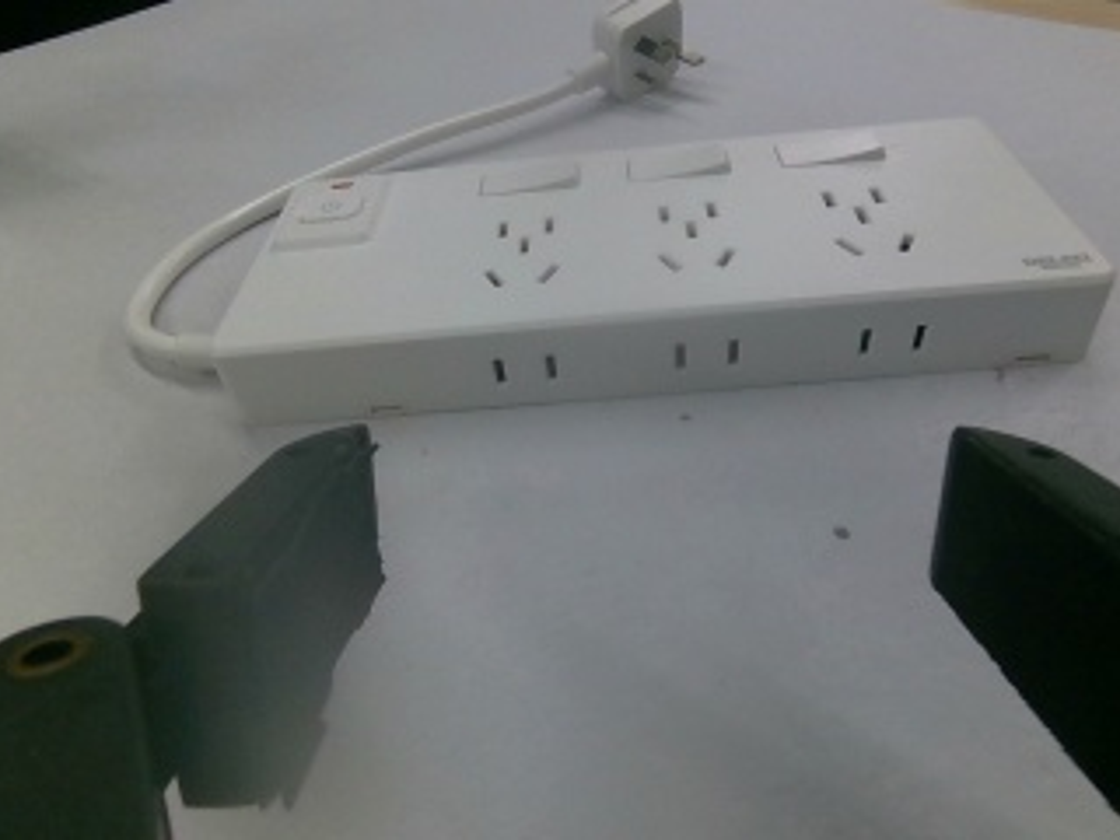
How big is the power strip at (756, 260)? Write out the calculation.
Real size ≈ 21.0 cm
Endpoints: (235, 302), (1083, 234)
Apparent size = sqrt((1083 - 235)^2 + (302 - 234)^2) = 851 px
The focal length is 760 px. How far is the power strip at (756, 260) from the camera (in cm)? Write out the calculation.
Distance = focal length * real size / apparent size = 760 * 21.0 / 851 = 18.8 cm
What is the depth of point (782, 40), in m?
0.35
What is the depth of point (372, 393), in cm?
19.0
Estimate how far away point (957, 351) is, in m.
0.18
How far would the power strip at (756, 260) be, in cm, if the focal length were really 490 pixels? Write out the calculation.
Distance = focal length * real size / apparent size = 490 * 21.0 / 851 = 12.1 cm
